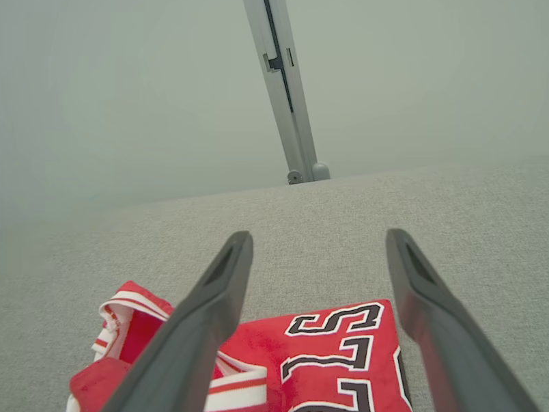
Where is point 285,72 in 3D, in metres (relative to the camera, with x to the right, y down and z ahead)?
(0.025, -0.282, 0.716)

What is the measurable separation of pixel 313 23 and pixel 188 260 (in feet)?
1.716

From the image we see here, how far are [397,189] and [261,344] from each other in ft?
0.888

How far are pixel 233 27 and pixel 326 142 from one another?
305 mm

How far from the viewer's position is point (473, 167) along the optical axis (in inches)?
16.68

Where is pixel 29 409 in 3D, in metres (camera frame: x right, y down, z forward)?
(-0.199, 0.166, 0.280)

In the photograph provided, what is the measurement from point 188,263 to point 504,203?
349mm

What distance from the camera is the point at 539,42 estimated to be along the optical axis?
0.585 metres

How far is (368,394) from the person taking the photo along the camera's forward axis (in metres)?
0.188

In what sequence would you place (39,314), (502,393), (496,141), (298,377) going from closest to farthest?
(502,393) → (298,377) → (39,314) → (496,141)

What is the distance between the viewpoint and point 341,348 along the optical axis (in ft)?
0.706

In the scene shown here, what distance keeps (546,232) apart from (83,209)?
1062 millimetres

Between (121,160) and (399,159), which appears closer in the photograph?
(399,159)

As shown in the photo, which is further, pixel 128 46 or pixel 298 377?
pixel 128 46

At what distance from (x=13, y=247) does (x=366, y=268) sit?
0.538 m

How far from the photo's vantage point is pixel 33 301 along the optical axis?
400 mm

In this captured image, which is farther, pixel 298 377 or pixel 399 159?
pixel 399 159

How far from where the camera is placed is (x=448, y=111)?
0.688m

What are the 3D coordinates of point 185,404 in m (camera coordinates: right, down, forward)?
(-0.016, 0.036, 0.062)

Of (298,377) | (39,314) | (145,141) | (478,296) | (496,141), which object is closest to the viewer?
(298,377)

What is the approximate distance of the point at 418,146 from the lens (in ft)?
2.440

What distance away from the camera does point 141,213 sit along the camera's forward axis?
0.532m

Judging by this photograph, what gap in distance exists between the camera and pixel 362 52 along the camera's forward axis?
66.2 cm
